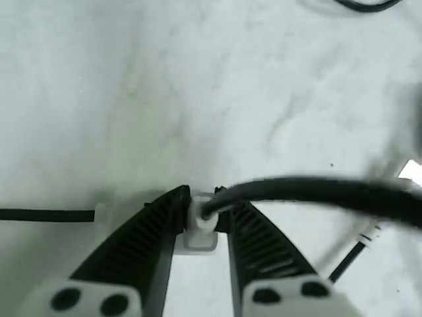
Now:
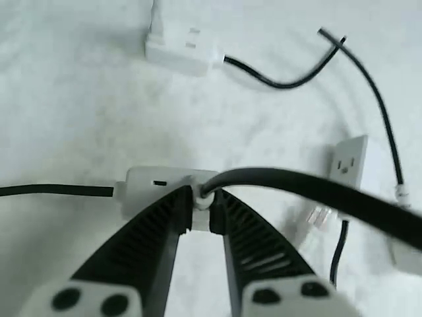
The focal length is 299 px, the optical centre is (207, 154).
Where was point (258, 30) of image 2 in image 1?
out of view
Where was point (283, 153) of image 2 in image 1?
[367, 91]
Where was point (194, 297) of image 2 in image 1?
hidden
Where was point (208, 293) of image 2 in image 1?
hidden
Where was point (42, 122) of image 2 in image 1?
[60, 44]
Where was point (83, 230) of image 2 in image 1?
[114, 179]
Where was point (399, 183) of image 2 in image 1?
out of view
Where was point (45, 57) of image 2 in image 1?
out of view
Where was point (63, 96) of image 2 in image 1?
[85, 11]
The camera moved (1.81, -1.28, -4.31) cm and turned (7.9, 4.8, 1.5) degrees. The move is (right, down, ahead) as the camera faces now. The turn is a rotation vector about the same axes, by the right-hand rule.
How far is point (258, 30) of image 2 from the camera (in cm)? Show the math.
Match in image 1: out of view, so can't triangulate
Depth by eye ≈ 25.6 cm
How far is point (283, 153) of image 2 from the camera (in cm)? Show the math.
Match in image 1: (367, 91)
Lens distortion: small
Without the rotation = (367, 91) rotated by (-7.9, -4.8, -1.5) degrees = (332, 131)
Parallax in x = 332 − 283 = 49 px
Pixels from centre = 332 − 207 = 125 px
Depth = (focal length × move right − pixels from centre × move ahead) ÷ parallax = (299 × 1.81 − 125 × (-4.31)) ÷ 49 = (541.19 − (-538.75)) ÷ 49 = 1079.94 ÷ 49 = 22.0 cm
